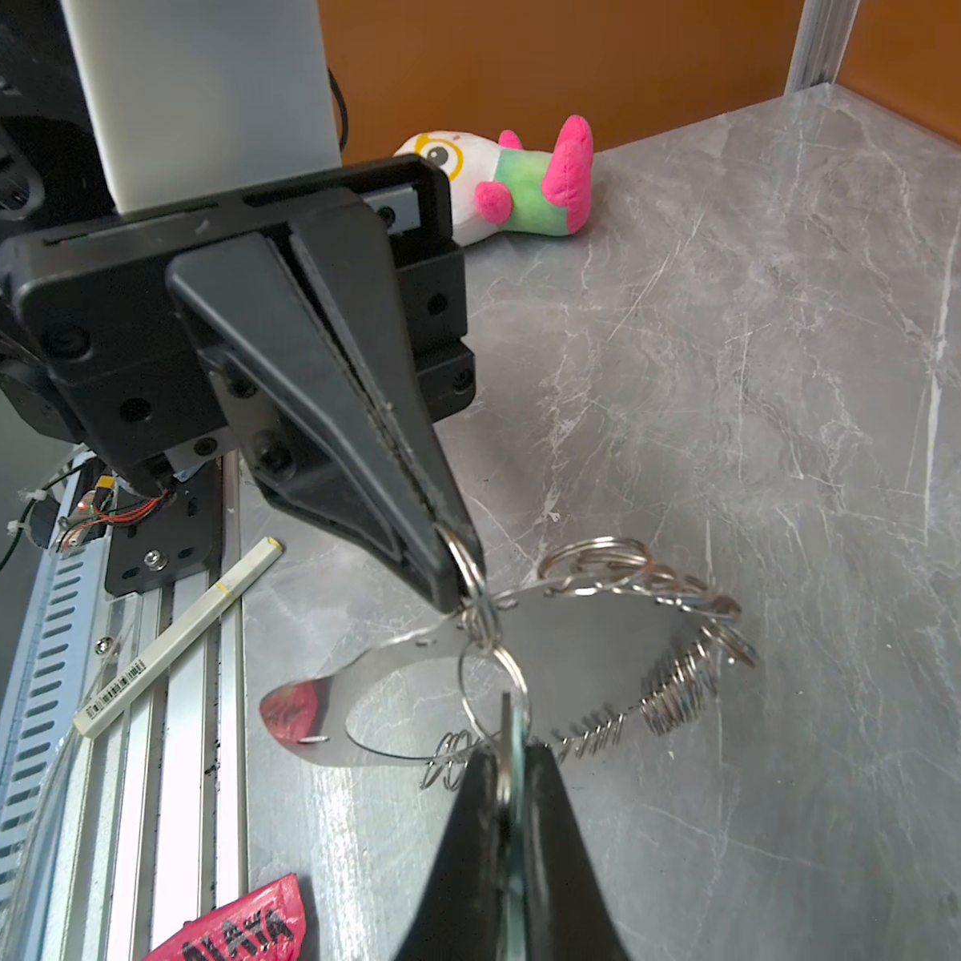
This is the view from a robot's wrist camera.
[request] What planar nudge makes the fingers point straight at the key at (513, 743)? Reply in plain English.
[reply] The gripper is lined up with the key at (513, 743) once it moves 0.0 cm to the left and 1.7 cm up.
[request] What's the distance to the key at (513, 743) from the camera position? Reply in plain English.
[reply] The key at (513, 743) sits 8.1 cm from the camera.
